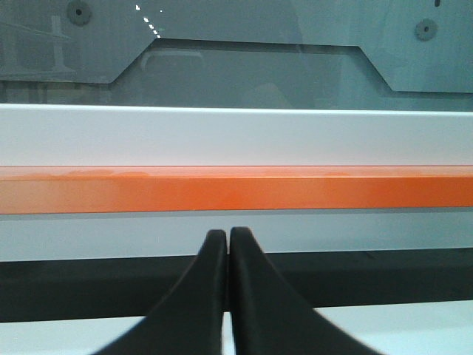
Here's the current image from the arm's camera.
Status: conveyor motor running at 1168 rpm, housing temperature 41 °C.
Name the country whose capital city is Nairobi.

Kenya

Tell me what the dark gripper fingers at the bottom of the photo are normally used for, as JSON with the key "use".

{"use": "grasping and holding objects"}

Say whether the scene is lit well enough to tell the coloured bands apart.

Yes, well enough

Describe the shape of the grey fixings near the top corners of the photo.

Round

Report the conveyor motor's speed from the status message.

1168 rpm

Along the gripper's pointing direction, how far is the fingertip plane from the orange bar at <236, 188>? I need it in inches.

Estimated 3.6 inches.

